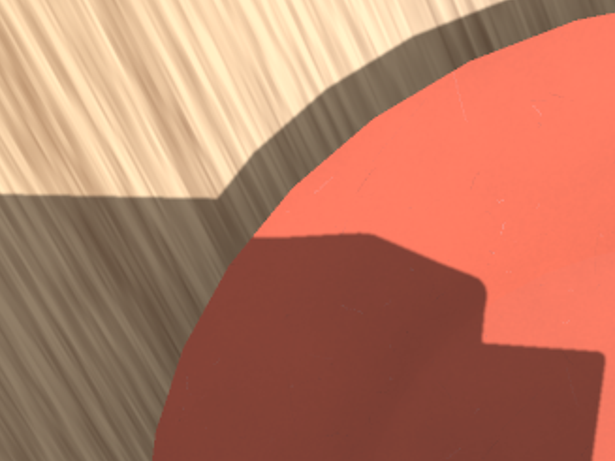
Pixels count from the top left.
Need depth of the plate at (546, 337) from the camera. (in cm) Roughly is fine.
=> 16 cm
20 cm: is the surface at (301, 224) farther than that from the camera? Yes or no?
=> No
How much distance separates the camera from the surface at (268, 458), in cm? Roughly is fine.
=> 15 cm
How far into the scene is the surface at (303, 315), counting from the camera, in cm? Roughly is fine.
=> 15 cm
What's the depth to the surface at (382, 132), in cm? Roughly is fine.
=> 14 cm
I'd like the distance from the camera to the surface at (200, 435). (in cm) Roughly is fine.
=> 15 cm
